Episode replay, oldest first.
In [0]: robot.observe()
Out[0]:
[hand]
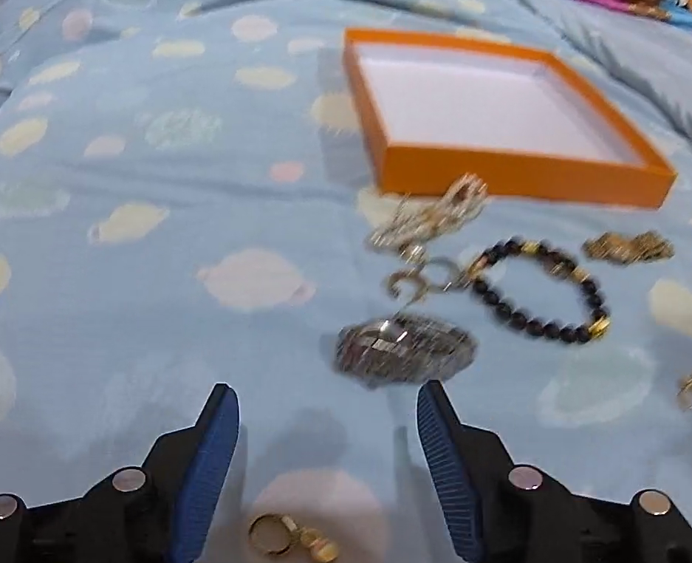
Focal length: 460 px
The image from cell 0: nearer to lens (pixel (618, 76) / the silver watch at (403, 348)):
The silver watch at (403, 348).
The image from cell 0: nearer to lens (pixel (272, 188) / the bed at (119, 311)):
The bed at (119, 311).
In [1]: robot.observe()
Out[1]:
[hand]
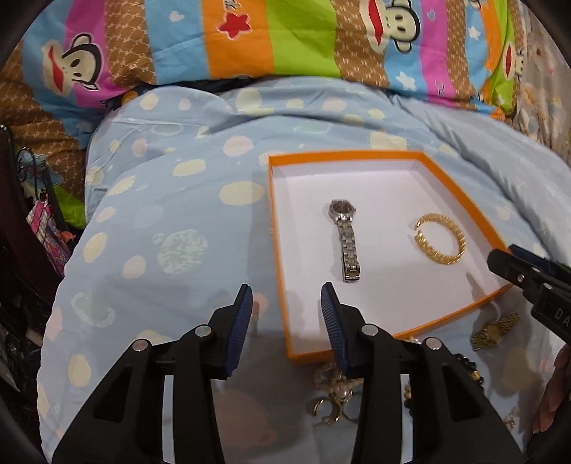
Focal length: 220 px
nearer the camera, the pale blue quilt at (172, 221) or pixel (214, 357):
Pixel (214, 357).
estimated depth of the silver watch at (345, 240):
176 mm.
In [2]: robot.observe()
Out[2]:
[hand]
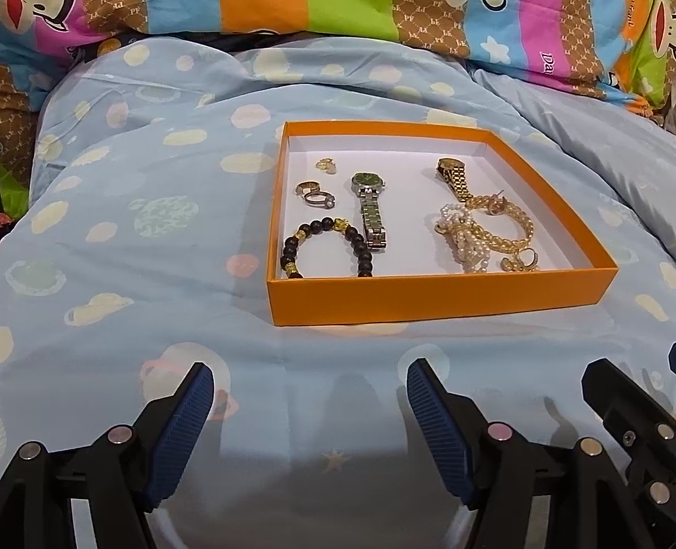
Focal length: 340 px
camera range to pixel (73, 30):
325 mm.
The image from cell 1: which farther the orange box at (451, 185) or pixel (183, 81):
Pixel (183, 81).
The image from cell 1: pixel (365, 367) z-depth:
63 mm.
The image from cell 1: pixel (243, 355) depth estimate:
123 mm.
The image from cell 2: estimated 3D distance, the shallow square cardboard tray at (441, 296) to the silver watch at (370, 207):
94 mm.
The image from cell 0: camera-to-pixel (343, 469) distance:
144 mm.
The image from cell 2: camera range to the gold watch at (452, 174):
261 mm.
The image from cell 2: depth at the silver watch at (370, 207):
227 mm.
